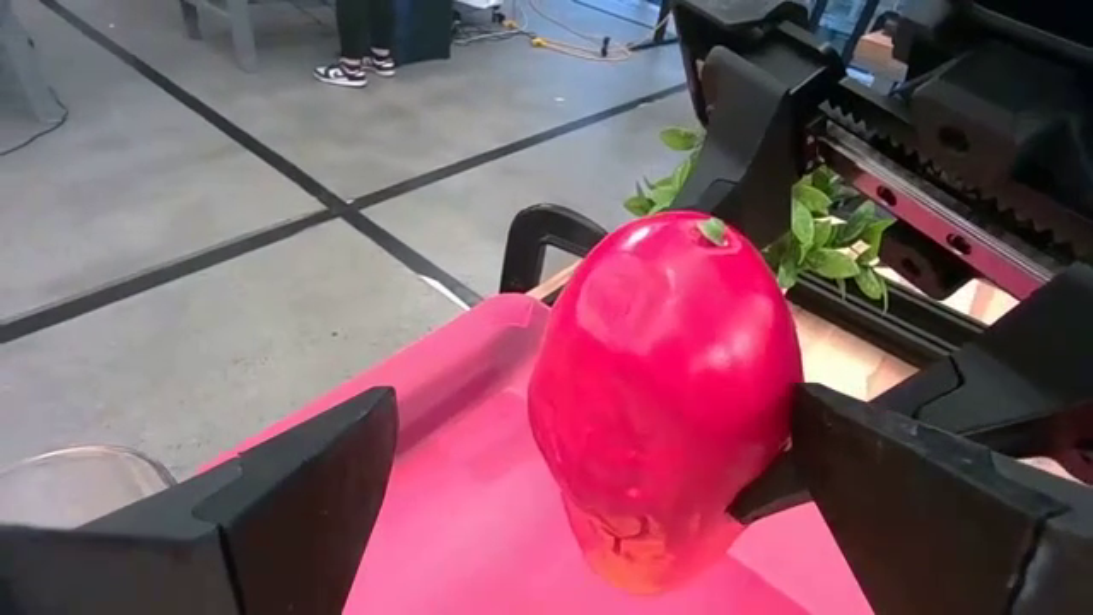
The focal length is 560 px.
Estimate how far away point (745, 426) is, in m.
0.103
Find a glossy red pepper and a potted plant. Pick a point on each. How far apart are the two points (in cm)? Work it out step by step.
Glossy red pepper: pixel (666, 374), depth ≈ 9.9 cm
Potted plant: pixel (829, 246), depth ≈ 31.4 cm
Offset across the image ≈ 14.7 cm
Depth offset = 31.4 - 9.9 = 21.5 cm
Straight-line distance = √(offset across the image² + depth offset²) = √(14.7² + 21.5²) = 26.0 cm
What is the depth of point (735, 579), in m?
0.265
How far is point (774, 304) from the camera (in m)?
0.105
